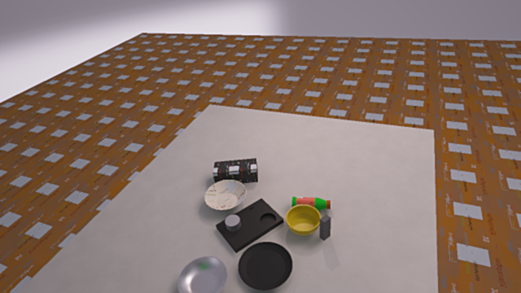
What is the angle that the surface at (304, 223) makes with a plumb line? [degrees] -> 89
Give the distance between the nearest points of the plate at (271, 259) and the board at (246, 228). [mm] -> 16
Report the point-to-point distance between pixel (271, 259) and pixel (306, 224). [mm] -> 168
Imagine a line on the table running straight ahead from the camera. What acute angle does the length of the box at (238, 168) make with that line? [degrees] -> 87
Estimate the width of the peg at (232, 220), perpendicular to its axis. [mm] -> 48
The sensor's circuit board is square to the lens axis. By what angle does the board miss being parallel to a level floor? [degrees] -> 54
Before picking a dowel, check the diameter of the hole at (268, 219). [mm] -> 54
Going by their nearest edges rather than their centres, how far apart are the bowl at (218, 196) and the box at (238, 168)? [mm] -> 17
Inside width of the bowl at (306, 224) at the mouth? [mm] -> 103
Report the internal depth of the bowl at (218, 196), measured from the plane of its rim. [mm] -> 35
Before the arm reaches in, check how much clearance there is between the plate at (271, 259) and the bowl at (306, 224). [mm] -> 56
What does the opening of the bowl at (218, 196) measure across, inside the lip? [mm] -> 147
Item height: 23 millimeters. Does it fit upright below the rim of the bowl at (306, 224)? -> Yes
